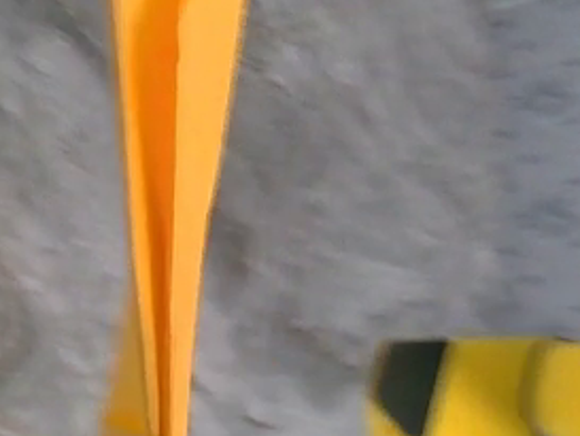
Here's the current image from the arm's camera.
The estimated distance from the surface at column 226, row 303 to the surface at column 198, row 332 is 1.1 inches.
Between the surface at column 198, row 332 and the surface at column 35, row 322, the one closer to the camera is the surface at column 35, row 322.
Of the surface at column 300, row 39 and the surface at column 430, row 343, the lower depth value goes to the surface at column 430, row 343.
The surface at column 578, row 183 has a depth from the camera of 30.7 inches.
The distance from the surface at column 430, row 343 to the surface at column 578, row 183 is 24.1 inches.
The distance from the camera to the surface at column 224, row 262 is 16.1 inches.
